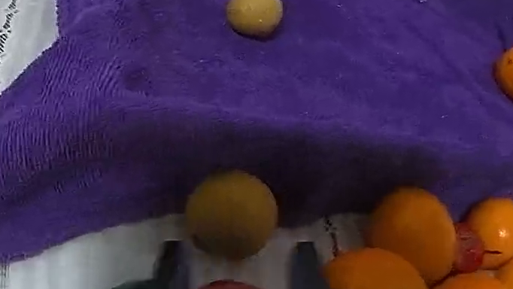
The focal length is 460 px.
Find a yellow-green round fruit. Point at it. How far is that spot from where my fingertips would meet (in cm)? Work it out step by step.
Where the fingertips would meet: pixel (238, 257), depth ≈ 13.1 cm
Yellow-green round fruit: pixel (232, 214), depth ≈ 13.0 cm
Ahead = object depth − fingertip depth = 13.0 − 13.1 = -0.1 cm
Right of the fingertips ≈ -0.2 cm
Down from the fingertips ≈ -1.3 cm
Straight-line distance = √(ahead² + right² + down²) = √((-0.1)² + (-0.2)² + (-1.3)²) = 1.3 cm
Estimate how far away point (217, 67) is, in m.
0.188
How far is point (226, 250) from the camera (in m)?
0.134
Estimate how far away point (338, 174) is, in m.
0.147
